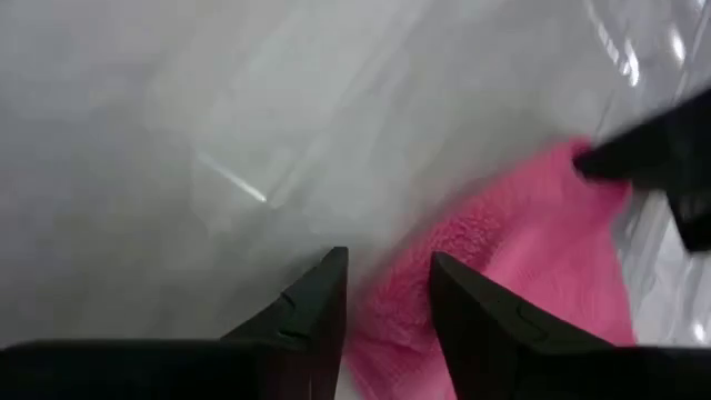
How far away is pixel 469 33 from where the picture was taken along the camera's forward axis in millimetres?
135

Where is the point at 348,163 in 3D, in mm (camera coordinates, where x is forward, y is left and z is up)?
(111, 3, 12)

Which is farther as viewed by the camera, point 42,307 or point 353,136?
point 353,136

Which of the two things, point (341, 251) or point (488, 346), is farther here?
point (341, 251)

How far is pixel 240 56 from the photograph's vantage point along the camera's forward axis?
0.092m

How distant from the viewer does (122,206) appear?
0.080 m

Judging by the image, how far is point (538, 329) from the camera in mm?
62

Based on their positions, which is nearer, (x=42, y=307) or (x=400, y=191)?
(x=42, y=307)

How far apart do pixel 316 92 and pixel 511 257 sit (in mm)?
93

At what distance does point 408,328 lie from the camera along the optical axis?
4.39 inches

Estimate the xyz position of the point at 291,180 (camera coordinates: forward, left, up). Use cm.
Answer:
(10.2, 1.9, 0.6)

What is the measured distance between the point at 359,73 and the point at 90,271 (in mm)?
87

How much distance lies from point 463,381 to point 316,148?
7.1 centimetres

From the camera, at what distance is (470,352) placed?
7.5 cm

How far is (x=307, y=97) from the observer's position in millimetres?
103

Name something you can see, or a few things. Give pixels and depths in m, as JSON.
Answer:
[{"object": "pink cloth", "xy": [522, 256], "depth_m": 0.139}]

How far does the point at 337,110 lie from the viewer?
0.354 feet
